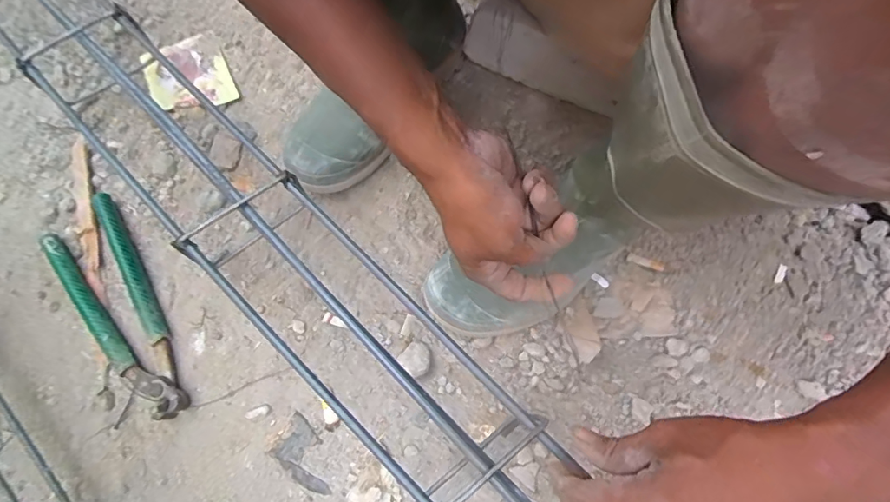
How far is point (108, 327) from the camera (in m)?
0.473
